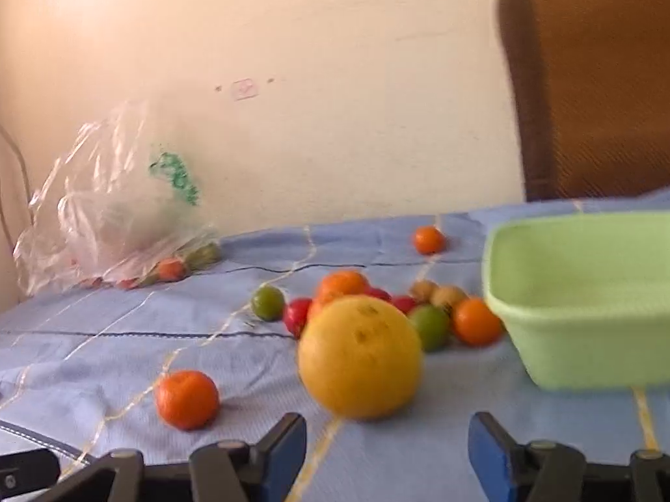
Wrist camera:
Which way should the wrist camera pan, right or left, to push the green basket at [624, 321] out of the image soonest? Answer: Left.
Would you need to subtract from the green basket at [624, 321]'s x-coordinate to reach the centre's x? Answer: Yes.
